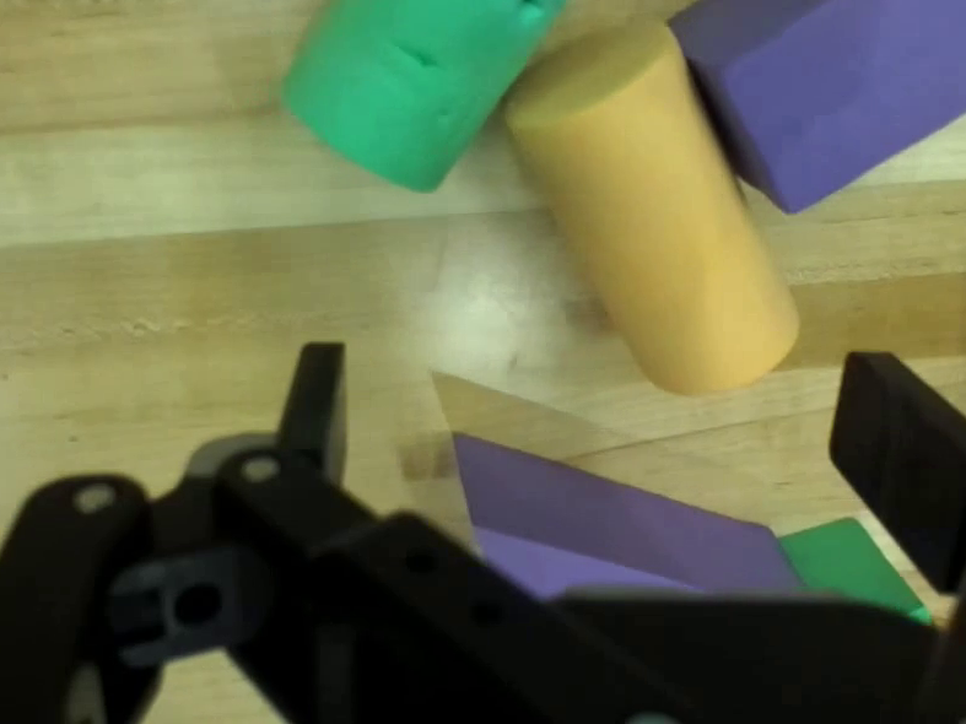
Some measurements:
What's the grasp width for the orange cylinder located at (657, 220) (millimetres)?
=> My estimate is 35 millimetres.
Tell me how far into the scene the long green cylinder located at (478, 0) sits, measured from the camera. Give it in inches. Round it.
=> It's 6 inches away.
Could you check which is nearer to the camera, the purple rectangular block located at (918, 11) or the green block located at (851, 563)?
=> The purple rectangular block is the nearer one.
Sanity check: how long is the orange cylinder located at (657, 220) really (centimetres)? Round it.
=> Estimated 8 centimetres.
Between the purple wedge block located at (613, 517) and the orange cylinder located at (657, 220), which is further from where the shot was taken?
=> The purple wedge block lies farther out.
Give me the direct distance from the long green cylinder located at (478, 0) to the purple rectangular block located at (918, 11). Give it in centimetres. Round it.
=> About 8 centimetres apart.
